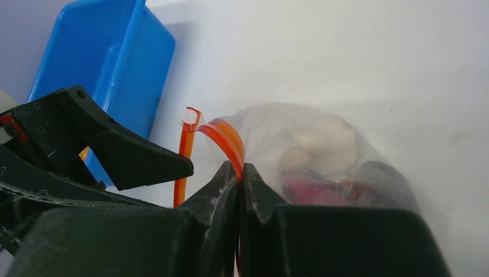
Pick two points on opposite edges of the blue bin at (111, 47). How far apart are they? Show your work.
Physical span ≈ 26.7 cm
Edges: (50, 38), (166, 75)
Apparent span = √((166 − 50)² + (75 − 38)²) = 122 px
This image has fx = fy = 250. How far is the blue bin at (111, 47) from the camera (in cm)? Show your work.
Distance = focal length × physical span ÷ apparent span = 250 × 26.7 ÷ 122 = 54.7 cm
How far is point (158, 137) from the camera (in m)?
0.507
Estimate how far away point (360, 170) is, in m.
0.311
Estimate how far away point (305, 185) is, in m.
0.333
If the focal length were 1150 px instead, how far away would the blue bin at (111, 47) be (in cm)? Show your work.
Distance = focal length × physical span ÷ apparent span = 1150 × 26.7 ÷ 122 = 251.7 cm
